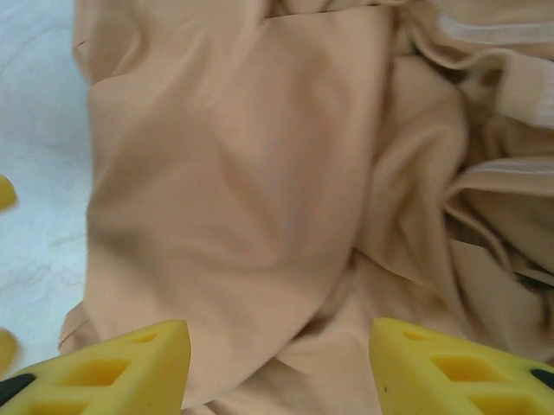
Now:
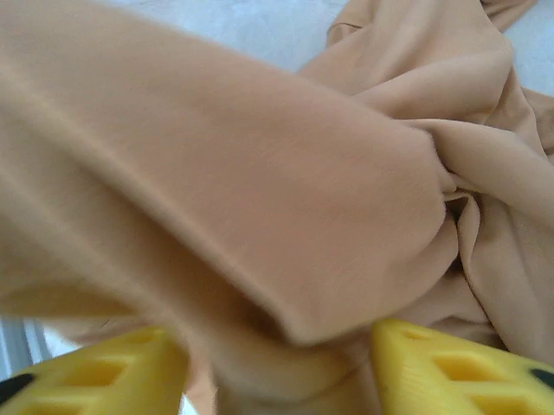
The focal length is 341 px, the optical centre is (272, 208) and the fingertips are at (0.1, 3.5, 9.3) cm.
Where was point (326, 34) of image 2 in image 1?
[76, 64]
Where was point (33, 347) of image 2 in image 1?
out of view
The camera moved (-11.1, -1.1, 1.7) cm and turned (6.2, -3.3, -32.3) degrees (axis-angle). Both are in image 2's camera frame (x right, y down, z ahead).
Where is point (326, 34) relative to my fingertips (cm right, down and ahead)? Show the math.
Match in image 1: (76, 64)
Lens distortion: small
Corrected for the turn = (76, 64) rotated by (-6.2, 3.3, 32.3) degrees = (198, 37)
Disparity in x = 198 − 326 = -128 px
Pixels from centre = 198 − 272 = -74 px
Depth = (focal length × move right − pixels from centre × move ahead) ÷ disparity = (341 × (-11.1) − (-74) × 1.7) ÷ (-128) = (-3785.1 − (-125.8)) ÷ (-128) = -3659.3 ÷ (-128) = 28.6 cm
Right of the camera ≈ 4.6 cm
Down from the camera ≈ -14.8 cm
Offset = (right, down, depth) − fingertips = (4.6, -14.8, 28.6) − (0.1, 3.5, 9.3) = (4.5, -18.3, 19.3) cm
Would closing now pinch that exact spot? no
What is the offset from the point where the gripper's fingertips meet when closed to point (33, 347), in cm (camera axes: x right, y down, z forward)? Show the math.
Match in image 1: out of view, so can't triangulate
Estimated depth ≈ 24.9 cm
Right of the camera ≈ -17.7 cm
Down from the camera ≈ 10.3 cm
Offset = (right, down, depth) − fingertips = (-17.7, 10.3, 24.9) − (0.1, 3.5, 9.3) = (-17.8, 6.8, 15.6) cm
Would closing now pinch that exact spot? no
